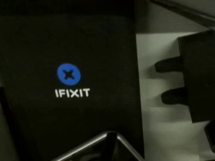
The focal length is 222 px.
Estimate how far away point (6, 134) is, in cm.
24.1
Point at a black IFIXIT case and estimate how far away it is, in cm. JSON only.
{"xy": [68, 120], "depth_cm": 22.5}
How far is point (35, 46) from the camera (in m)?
0.187
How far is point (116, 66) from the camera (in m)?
0.197
